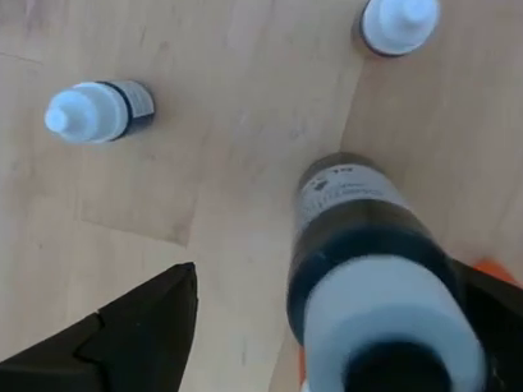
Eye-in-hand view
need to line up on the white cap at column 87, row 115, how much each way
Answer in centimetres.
The move is 5.9 cm left and 3.9 cm up.
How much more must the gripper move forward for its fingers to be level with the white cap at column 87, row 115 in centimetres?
1.4 cm along the approach axis.
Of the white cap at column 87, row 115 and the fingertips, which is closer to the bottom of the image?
The fingertips are closer to the bottom edge than the white cap at column 87, row 115.
